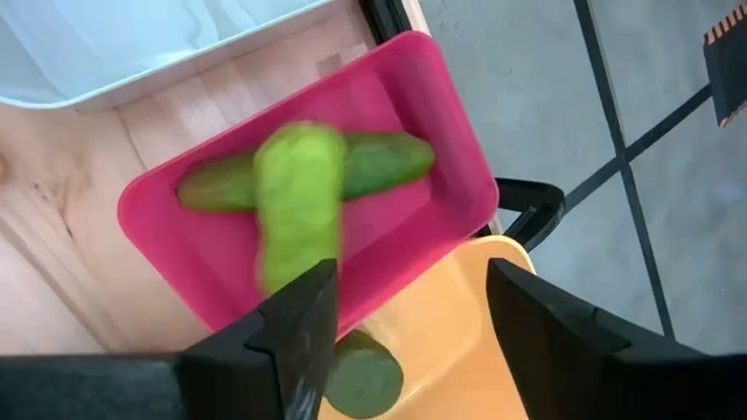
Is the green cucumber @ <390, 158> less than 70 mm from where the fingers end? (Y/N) N
